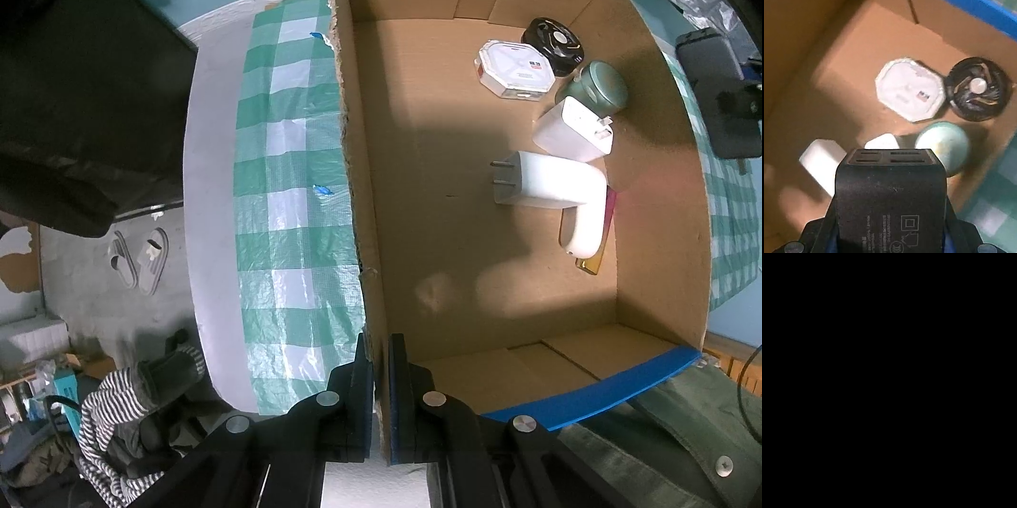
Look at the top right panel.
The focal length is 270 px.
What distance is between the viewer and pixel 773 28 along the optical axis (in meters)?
0.23

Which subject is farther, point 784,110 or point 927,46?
point 784,110

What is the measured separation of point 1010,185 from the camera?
0.24 m

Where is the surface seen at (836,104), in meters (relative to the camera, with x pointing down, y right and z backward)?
(-0.024, -0.060, -0.289)

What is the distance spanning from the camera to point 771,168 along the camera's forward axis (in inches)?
11.76

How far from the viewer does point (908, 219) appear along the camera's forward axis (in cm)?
8.8

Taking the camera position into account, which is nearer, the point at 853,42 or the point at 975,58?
the point at 975,58

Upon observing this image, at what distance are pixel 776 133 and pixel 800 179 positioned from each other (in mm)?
64

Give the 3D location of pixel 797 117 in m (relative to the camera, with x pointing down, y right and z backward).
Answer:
(-0.011, -0.108, -0.297)

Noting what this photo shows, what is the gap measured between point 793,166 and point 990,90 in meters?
0.23

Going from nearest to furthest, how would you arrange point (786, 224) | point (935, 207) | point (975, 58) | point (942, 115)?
1. point (935, 207)
2. point (975, 58)
3. point (942, 115)
4. point (786, 224)

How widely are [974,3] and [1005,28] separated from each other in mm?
28

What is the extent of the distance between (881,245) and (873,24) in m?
0.26

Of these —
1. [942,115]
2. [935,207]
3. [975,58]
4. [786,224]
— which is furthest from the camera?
[786,224]

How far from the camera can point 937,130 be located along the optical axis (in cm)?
20.1

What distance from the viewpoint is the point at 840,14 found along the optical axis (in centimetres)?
29.8

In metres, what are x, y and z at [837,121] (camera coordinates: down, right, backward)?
(-0.006, -0.058, -0.286)

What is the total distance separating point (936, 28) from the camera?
257 millimetres

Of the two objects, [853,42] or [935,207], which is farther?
[853,42]

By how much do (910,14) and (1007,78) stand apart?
11.7 cm

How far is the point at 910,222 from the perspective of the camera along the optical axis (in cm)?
8.8

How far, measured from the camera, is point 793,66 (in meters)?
0.29

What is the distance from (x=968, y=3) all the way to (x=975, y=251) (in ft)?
0.53
